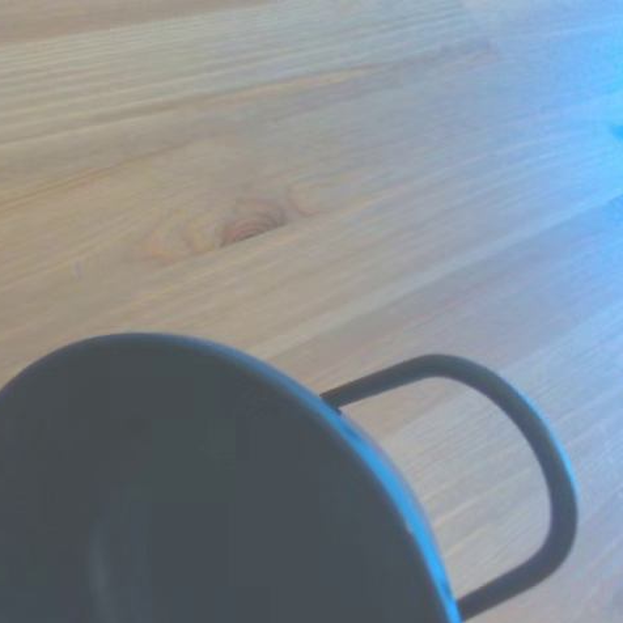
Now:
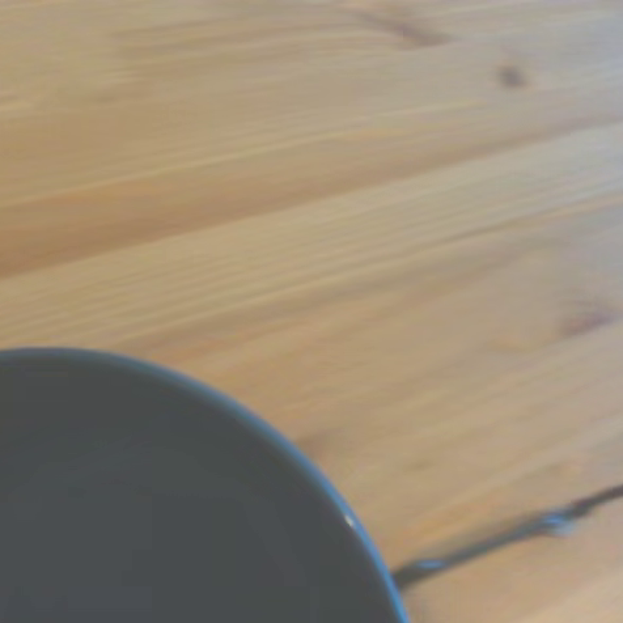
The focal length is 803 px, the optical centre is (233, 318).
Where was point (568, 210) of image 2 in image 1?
[303, 91]
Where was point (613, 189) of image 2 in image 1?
[357, 68]
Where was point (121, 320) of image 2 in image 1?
out of view
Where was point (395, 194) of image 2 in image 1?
[81, 59]
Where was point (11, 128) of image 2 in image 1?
out of view
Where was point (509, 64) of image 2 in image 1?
out of view
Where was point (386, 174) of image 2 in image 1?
[70, 33]
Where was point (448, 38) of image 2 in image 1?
out of view
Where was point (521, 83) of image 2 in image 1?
out of view
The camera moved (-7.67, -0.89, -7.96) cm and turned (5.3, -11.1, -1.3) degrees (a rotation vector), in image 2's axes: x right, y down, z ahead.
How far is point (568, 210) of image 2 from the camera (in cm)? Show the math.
In image 1: (303, 91)
Lens distortion: small
Without the rotation = (303, 91) rotated by (-5.3, 11.1, 1.3) degrees = (466, 166)
Shift in x = 466 - 568 = -102 px
Pixels from centre = 466 - 233 = 233 px
Depth = (focal length * move right - pixels from centre * move ahead) / shift = (803 * (-7.67) - 233 * (-7.96)) / (-102) = (-6159.01 - (-1854.68)) / (-102) = -4304.33 / (-102) = 42.2 cm
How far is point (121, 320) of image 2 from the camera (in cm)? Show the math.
In image 1: out of view, so can't triangulate
Estimated depth ≈ 33.6 cm
